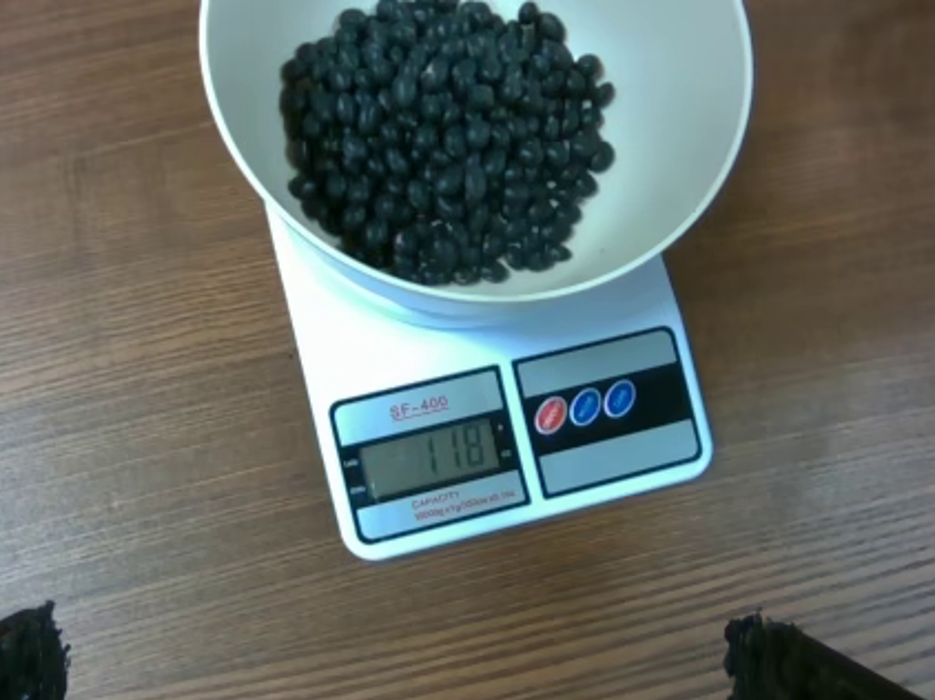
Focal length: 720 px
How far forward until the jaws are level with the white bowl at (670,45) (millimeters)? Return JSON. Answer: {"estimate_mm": 212}
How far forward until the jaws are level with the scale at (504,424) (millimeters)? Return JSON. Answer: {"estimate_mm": 177}
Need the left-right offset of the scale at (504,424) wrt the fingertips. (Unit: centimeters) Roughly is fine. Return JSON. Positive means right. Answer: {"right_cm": 3}
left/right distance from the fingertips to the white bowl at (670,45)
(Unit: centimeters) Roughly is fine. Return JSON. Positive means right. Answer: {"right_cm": 9}
